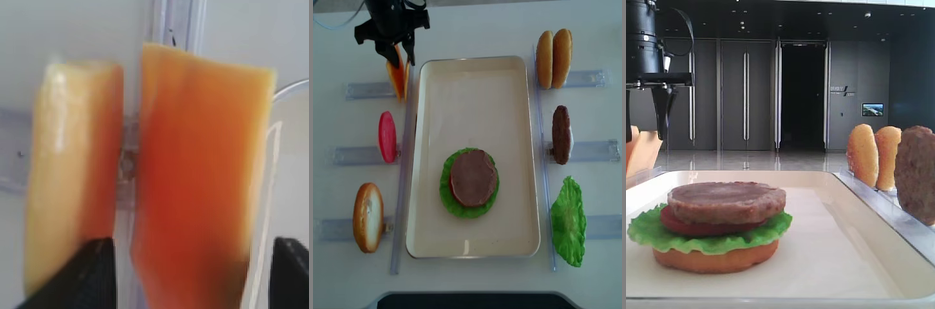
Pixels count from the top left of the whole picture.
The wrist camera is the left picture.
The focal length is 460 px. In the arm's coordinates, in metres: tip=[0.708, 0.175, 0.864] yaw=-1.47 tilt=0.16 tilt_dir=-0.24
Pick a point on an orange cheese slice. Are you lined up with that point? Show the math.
Orange cheese slice: pixel (198, 219)
Going straight down, the gripper lands at: (193, 257)
Error right in the image ≈ 0.001 m
Error up in the image ≈ 0.011 m
Image right, in the arm's axes = (cos(yaw), sin(yaw)) = (cos(-1.47), sin(-1.47)) = (0.101, -0.995)
Image up, in the arm's axes = (-sin(yaw), cos(yaw)) = (0.995, 0.101)
Move = error right · image right + error up · image up = 0.001 · (0.101, -0.995) + 0.011 · (0.995, 0.101) = (0.011, 0.000) m
New position = tip + move = (0.708, 0.175) + (0.011, 0.000) = (0.719, 0.175) m
Distance to move = √(0.011² + 0.000²) = 0.011 m
Lined up (within 0.02 m)? 0.011 < 0.02, so yes
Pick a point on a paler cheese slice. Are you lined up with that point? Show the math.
Paler cheese slice: pixel (68, 181)
Going straight down, the gripper lands at: (193, 257)
Error right in the image ≈ -0.026 m
Error up in the image ≈ 0.028 m
Image right, in the arm's axes = (cos(yaw), sin(yaw)) = (cos(-1.47), sin(-1.47)) = (0.101, -0.995)
Image up, in the arm's axes = (-sin(yaw), cos(yaw)) = (0.995, 0.101)
Move = error right · image right + error up · image up = -0.026 · (0.101, -0.995) + 0.028 · (0.995, 0.101) = (0.025, 0.029) m
New position = tip + move = (0.708, 0.175) + (0.025, 0.029) = (0.733, 0.204) m
Distance to move = √(0.025² + 0.029²) = 0.038 m
Lined up (within 0.02 m)? 0.038 ≥ 0.02, so no
